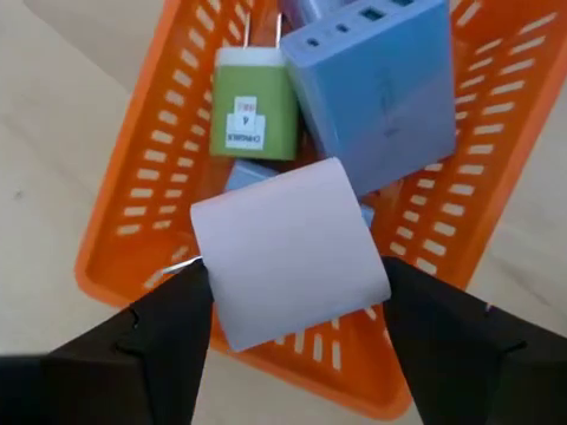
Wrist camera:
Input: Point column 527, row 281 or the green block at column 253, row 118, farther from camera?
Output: point column 527, row 281
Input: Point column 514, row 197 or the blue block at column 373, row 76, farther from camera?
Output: point column 514, row 197
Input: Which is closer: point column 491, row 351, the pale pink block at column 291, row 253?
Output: point column 491, row 351
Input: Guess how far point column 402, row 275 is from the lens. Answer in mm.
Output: about 93 mm
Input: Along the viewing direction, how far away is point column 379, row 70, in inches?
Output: about 4.3 in
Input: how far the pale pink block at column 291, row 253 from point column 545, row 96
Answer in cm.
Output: about 8.0 cm
